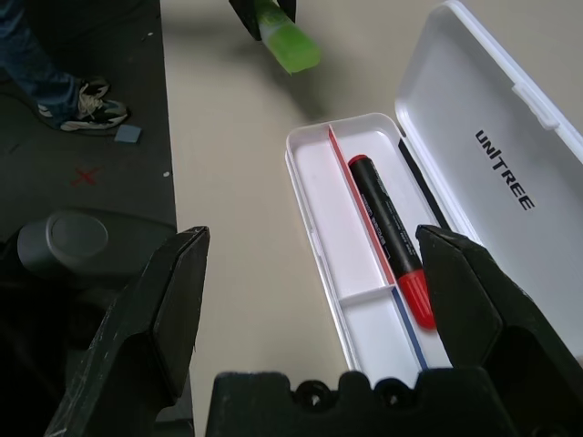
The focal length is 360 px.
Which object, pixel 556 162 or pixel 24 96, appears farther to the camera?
pixel 24 96

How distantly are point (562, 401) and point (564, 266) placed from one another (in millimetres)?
120

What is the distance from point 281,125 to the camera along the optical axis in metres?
0.293

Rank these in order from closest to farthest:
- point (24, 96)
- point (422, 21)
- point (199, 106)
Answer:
point (199, 106), point (422, 21), point (24, 96)

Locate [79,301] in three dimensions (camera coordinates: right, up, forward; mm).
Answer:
(-230, -93, 397)

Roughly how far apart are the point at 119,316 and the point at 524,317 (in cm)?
8.8

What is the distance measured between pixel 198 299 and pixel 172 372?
0.027 metres

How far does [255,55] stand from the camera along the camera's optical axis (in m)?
0.340

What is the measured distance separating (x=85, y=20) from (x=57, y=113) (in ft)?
2.379

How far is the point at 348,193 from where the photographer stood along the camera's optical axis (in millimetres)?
253

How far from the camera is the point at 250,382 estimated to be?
6.2 cm

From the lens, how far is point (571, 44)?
1.069ft

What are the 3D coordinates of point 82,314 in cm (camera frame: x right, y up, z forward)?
(-22.7, -10.7, 39.6)

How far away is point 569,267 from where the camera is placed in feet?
0.513

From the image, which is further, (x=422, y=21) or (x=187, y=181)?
(x=422, y=21)

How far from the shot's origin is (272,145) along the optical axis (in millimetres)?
282

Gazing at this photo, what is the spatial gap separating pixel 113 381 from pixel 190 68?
0.322m

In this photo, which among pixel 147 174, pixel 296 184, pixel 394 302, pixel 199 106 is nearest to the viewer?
pixel 394 302

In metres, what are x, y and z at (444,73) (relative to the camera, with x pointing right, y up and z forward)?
(0.098, 0.090, 0.219)

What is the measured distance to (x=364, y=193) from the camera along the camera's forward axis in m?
0.243

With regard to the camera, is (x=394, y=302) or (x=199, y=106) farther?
(x=199, y=106)

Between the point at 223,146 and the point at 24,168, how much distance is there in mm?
1226

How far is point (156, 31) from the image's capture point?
1.562 meters
